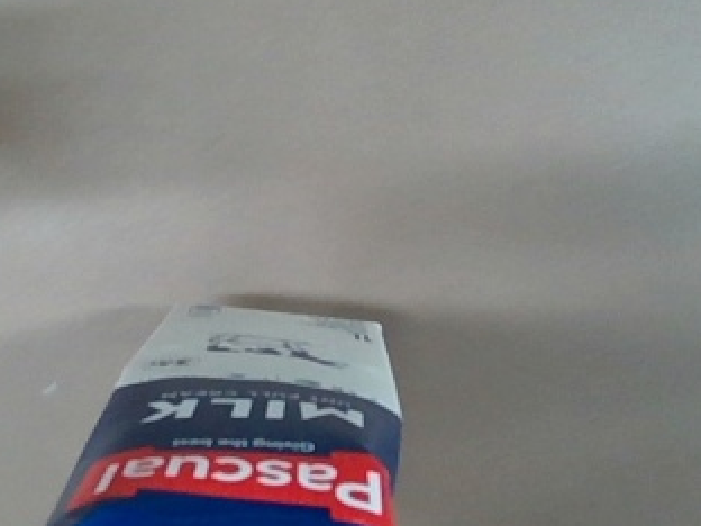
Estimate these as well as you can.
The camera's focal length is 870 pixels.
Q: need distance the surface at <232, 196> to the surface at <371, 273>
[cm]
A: 6.4 centimetres
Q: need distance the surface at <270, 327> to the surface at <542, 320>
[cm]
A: 13.3 centimetres
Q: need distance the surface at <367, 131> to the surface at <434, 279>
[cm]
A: 6.5 centimetres
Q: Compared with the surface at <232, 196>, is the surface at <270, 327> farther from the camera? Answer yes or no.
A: No
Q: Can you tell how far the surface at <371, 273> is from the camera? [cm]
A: 35.7 centimetres
